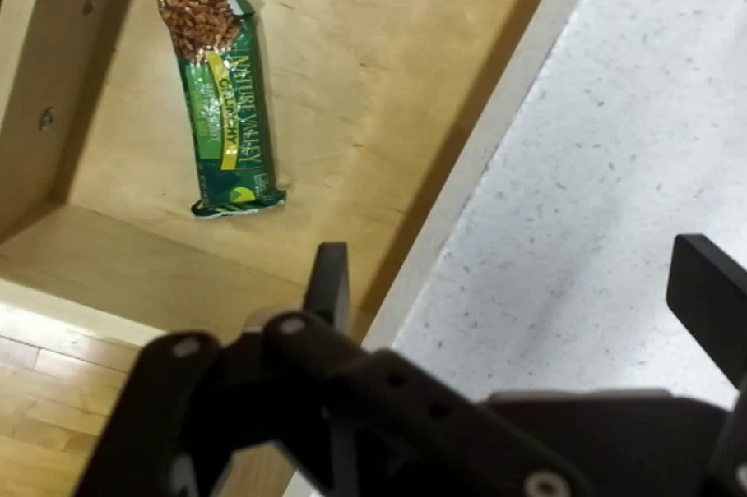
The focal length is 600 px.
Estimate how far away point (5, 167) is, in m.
0.274
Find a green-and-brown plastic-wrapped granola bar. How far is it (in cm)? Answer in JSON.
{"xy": [206, 15], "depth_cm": 31.5}
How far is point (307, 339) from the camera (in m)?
0.108
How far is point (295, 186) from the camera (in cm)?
37.1
